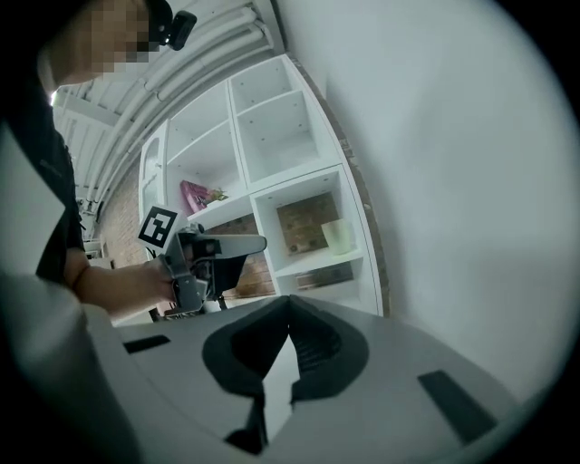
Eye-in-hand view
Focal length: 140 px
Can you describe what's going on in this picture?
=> A person in dark clothing, with a device strapped to their head, is holding a gripper that carries a black-and-white square marker. Behind them is an open shelving unit with a few items on it, seen through a wide fisheye lens. The dark jaws of another gripper are in the foreground.
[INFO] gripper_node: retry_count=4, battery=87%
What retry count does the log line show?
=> The log line shows a retry count of 4.
I'd like the distance from the camera to the cup at <337, 236>. Report lengths in mm. A rough figure will do. Answer in JSON.
=> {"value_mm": 370}
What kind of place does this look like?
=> It looks like an indoor room with pale walls, pipes along the ceiling and a shelving unit.
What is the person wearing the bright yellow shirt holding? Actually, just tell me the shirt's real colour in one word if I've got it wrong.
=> Black
